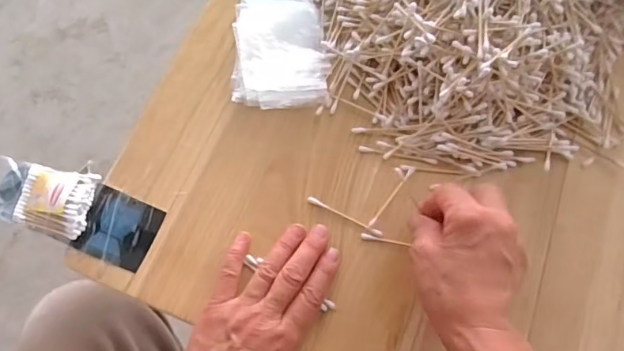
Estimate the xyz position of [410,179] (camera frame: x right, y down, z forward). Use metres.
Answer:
(0.087, 0.004, 0.465)

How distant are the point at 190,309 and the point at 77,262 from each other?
10.8 centimetres

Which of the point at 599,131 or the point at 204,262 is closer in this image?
the point at 204,262

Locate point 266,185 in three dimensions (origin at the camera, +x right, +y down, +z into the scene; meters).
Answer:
(-0.043, 0.009, 0.453)

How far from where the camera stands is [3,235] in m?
0.894

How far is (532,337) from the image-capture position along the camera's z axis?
42.5 centimetres

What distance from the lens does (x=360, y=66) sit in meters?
0.493

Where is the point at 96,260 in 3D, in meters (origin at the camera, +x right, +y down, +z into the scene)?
(-0.188, 0.074, 0.413)

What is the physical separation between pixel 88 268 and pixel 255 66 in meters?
0.241

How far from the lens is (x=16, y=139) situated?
3.164ft

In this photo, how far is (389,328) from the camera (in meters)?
0.416

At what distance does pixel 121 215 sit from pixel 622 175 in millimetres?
455

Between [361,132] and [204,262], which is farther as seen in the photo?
[361,132]

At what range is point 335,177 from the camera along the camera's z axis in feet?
1.522

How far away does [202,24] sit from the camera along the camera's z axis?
51.5 centimetres

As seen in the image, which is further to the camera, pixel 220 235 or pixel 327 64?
pixel 327 64

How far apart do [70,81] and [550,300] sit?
992 millimetres

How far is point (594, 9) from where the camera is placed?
0.528m

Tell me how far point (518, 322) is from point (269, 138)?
0.266 m

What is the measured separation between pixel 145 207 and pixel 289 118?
16.0 centimetres

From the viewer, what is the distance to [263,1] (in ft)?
1.708
